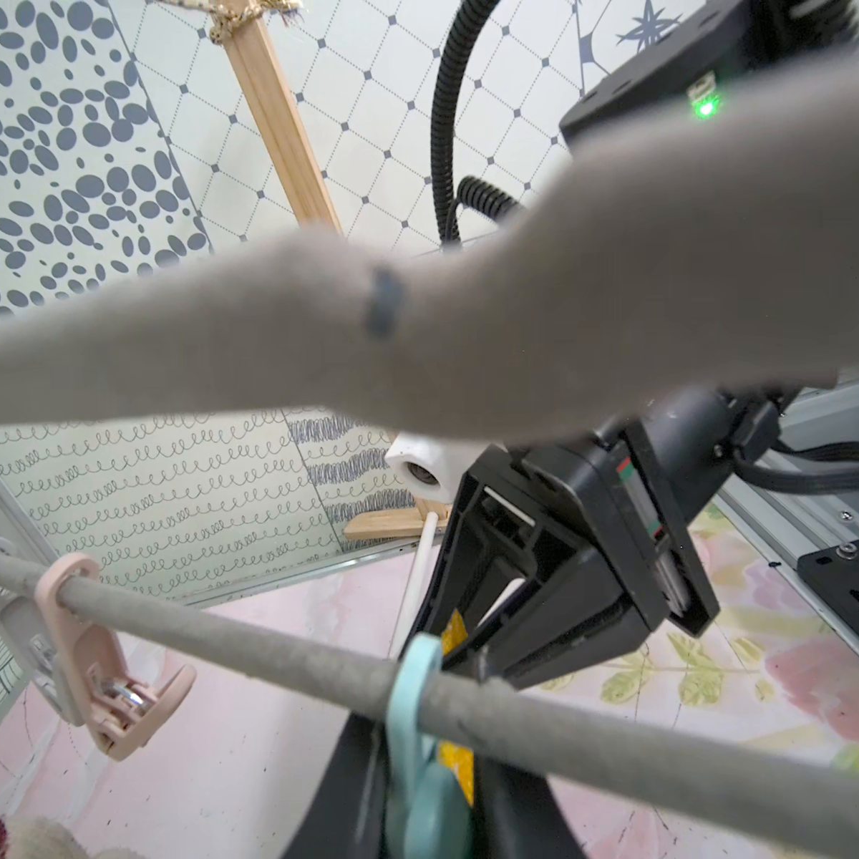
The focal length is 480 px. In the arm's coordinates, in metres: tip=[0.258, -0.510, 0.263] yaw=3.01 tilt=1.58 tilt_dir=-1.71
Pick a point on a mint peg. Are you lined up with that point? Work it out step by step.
Mint peg: at (404, 724)
Spot straight below the gripper: below the image
Error right in the image ≈ 0.004 m
Error up in the image ≈ -0.022 m (measured in the arm's xy plane; from this camera angle, the point appears above the landing spot)
Image right, in the arm's axes = (cos(yaw), sin(yaw)) = (cos(3.01), sin(3.01)) = (-0.991, 0.131)
Image up, in the arm's axes = (-sin(yaw), cos(yaw)) = (-0.131, -0.991)
Move = error right · image right + error up · image up = 0.004 · (-0.991, 0.131) + (-0.022) · (-0.131, -0.991) = (-0.001, 0.022) m
New position = tip + move = (0.258, -0.510) + (-0.001, 0.022) = (0.257, -0.488) m
Length of the move = √((-0.001)² + 0.022²) = 0.022 m
Lined up (within 0.02 m)? 0.022 ≥ 0.02, so no
